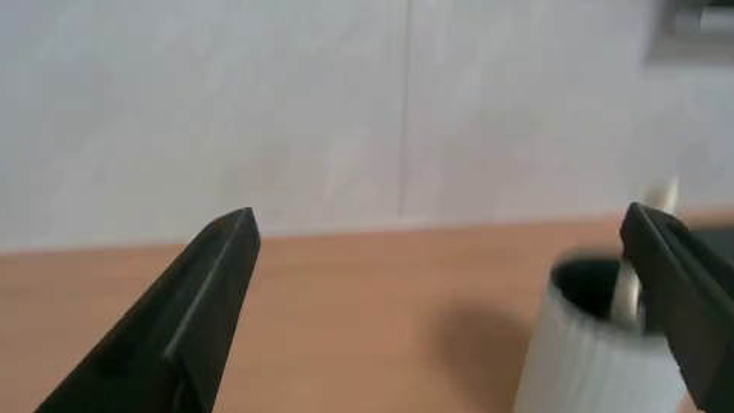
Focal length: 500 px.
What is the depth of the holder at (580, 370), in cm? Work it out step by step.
Physical span ≈ 13.5 cm
Endpoints: (526, 354), (680, 400)
Span in the image = sqrt((680 - 526)^2 + (400 - 354)^2) = 161 px
Depth = focal length * physical span / span in the image = 500 * 13.5 / 161 = 41.9 cm
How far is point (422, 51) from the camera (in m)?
0.80
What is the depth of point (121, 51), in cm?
70.4
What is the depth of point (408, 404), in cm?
56.3
